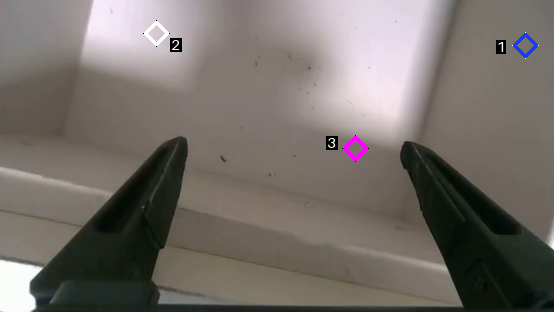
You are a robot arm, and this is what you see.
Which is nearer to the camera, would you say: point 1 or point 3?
point 1
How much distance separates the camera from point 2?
around 25 centimeters
